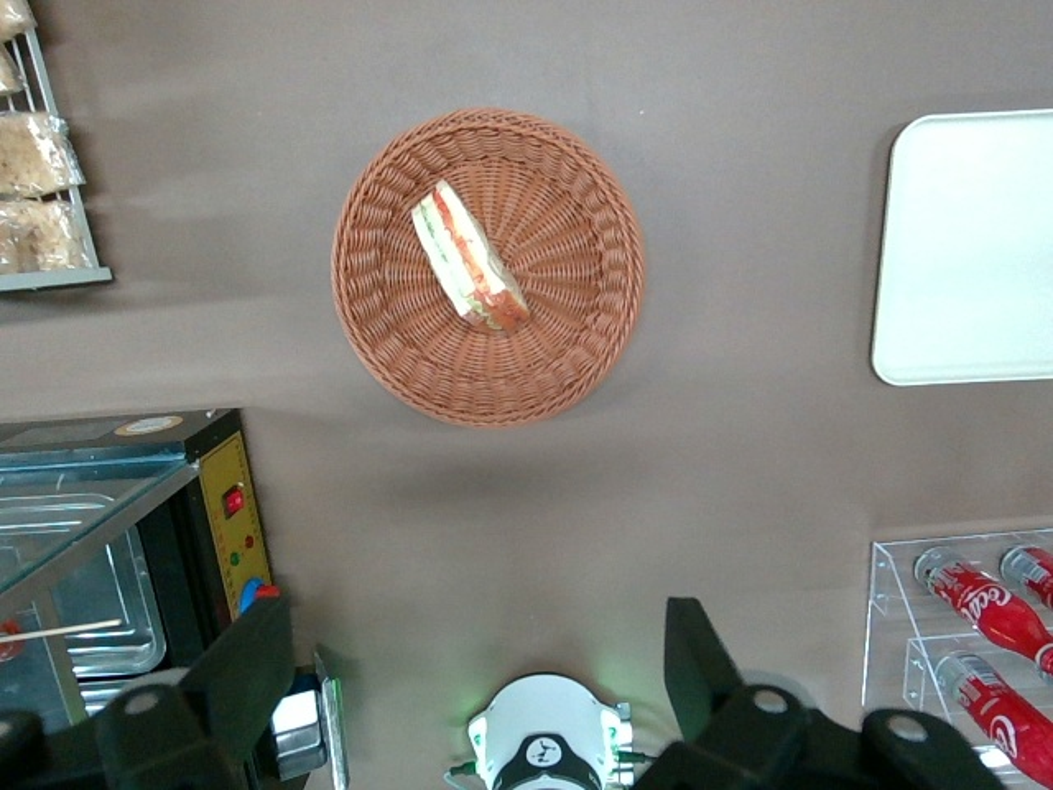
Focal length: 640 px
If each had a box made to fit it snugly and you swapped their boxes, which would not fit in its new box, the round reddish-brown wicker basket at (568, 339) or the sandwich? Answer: The round reddish-brown wicker basket.
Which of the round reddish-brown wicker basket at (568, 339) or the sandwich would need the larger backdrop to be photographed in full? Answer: The round reddish-brown wicker basket.
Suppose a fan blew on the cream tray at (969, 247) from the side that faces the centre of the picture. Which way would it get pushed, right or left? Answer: Right.
